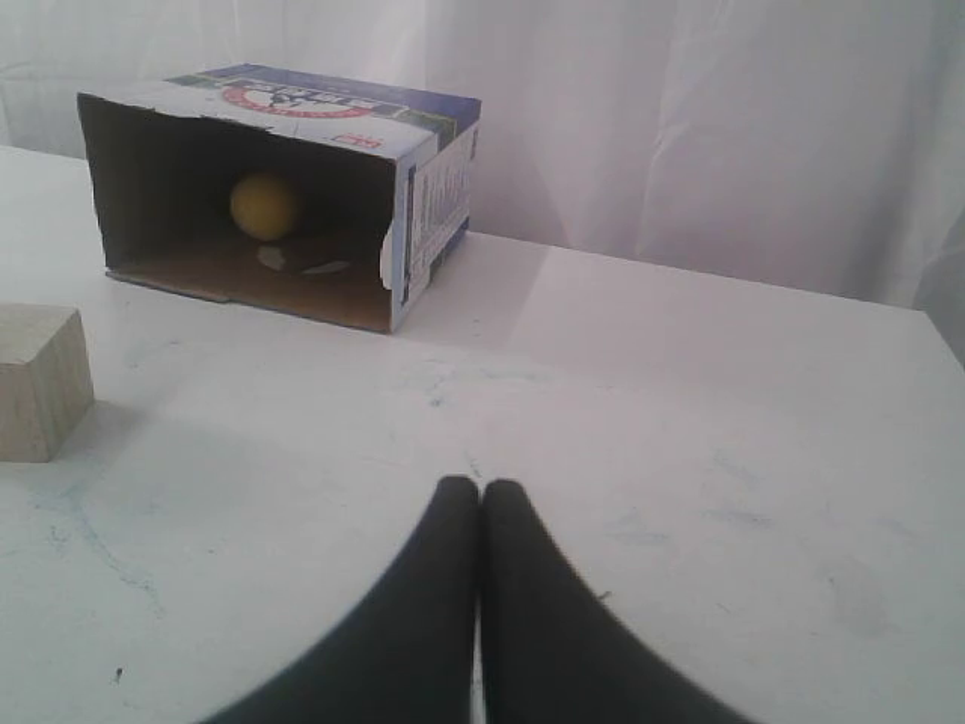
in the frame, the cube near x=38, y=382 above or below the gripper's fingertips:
above
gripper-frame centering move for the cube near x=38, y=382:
left: 21.9 centimetres; down: 8.4 centimetres
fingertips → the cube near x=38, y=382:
34.0 centimetres
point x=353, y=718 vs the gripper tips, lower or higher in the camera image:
lower
